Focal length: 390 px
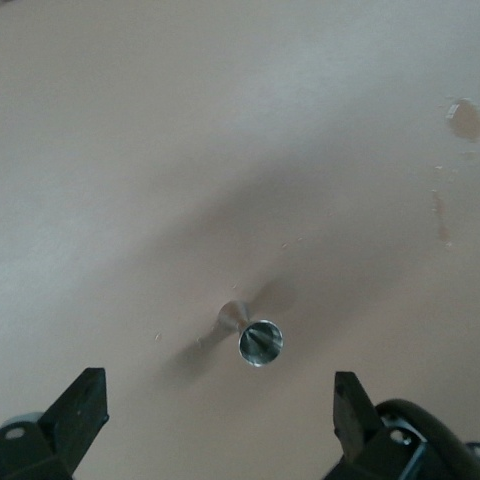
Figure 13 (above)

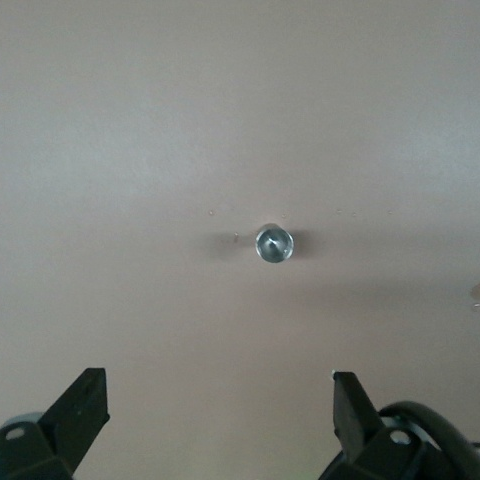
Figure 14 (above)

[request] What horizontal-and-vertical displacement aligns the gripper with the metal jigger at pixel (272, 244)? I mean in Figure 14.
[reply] Right by 46 millimeters, then up by 31 millimeters
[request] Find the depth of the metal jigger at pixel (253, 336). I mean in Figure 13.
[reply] 406 millimeters
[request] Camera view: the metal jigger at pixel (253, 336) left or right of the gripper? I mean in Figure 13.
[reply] Right
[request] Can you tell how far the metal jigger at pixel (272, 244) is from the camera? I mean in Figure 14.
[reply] 510 millimeters
